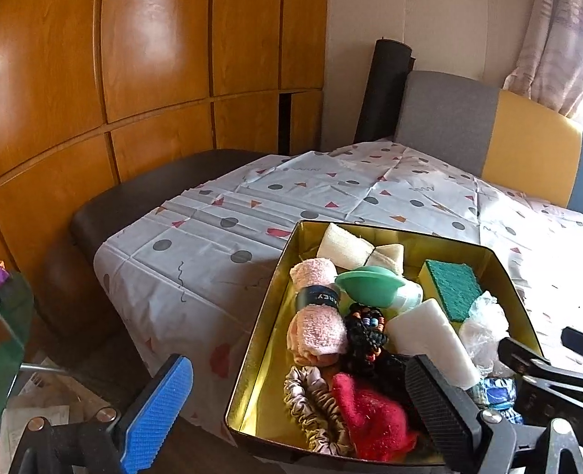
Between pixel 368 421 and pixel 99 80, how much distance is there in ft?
2.833

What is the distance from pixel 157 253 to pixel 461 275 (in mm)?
421

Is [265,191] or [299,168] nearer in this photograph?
[265,191]

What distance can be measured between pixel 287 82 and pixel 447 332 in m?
1.245

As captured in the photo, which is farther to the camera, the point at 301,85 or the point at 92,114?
the point at 301,85

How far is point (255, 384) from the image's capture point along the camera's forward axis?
220 mm

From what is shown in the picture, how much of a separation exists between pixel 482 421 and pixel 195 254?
1.262ft

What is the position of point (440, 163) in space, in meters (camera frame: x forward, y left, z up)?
(0.784, -0.463, 0.244)

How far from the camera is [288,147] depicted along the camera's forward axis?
4.260 feet

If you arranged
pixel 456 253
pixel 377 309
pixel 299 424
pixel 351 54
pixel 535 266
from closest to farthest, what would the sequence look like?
1. pixel 299 424
2. pixel 377 309
3. pixel 456 253
4. pixel 535 266
5. pixel 351 54

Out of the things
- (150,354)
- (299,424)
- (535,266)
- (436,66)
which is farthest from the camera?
(436,66)

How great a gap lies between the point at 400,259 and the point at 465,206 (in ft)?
1.160

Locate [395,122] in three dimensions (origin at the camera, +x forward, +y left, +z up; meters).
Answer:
(1.089, -0.434, 0.500)

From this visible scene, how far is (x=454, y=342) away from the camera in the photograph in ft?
0.678

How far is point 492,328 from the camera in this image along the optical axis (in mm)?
204

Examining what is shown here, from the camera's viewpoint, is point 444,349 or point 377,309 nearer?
point 444,349

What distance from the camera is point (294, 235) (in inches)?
13.44

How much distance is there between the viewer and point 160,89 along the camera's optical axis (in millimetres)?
702

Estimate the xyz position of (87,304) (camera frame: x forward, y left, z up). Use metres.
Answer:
(0.700, 0.642, -0.187)

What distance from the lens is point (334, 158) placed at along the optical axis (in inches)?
30.19

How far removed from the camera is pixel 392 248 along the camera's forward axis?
0.328m

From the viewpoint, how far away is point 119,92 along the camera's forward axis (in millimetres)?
596

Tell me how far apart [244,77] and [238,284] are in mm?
925
